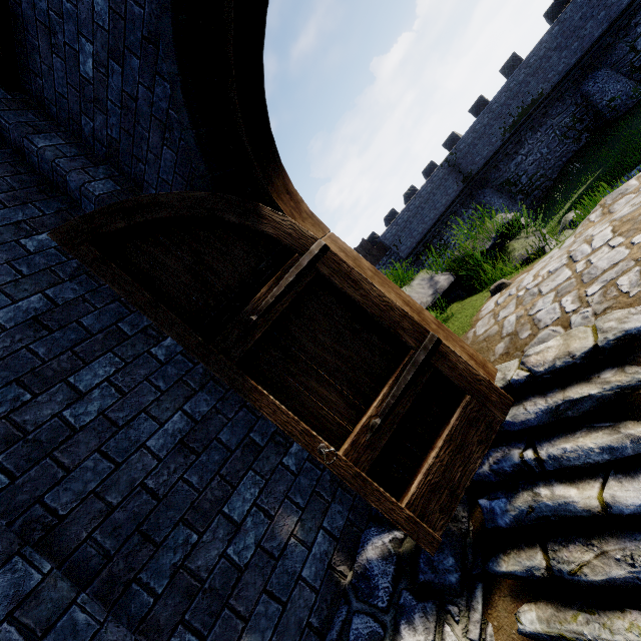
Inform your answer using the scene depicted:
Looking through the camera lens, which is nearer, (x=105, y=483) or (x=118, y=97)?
(x=105, y=483)

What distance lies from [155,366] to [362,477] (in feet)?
6.25

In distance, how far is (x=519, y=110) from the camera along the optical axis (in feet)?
71.5

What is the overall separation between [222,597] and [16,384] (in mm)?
2004

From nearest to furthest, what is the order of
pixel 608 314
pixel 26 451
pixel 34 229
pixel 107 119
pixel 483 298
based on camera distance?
pixel 26 451 → pixel 608 314 → pixel 34 229 → pixel 107 119 → pixel 483 298

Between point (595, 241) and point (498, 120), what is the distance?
25.1 metres

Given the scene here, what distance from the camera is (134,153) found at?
322 centimetres

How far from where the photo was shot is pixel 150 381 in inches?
104

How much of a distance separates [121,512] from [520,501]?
9.30ft

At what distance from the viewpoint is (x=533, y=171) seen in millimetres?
23547

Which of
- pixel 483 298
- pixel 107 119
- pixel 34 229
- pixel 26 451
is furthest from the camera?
pixel 483 298

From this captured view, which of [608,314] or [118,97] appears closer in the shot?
[608,314]

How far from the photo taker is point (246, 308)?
2.39 meters

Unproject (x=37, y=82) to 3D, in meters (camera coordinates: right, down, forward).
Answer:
(-2.91, -2.45, 3.30)

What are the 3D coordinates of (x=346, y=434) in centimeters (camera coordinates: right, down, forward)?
(19, 84, 238)

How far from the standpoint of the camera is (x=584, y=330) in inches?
104

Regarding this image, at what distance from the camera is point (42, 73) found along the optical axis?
126 inches

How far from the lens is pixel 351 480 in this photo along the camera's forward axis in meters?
2.23

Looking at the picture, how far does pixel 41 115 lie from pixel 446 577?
5697 mm

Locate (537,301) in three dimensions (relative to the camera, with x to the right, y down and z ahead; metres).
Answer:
(2.40, -0.20, 3.54)

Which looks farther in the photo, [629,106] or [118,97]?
[629,106]

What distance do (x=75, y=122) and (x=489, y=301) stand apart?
5691 millimetres

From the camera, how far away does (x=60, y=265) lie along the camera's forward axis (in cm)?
285
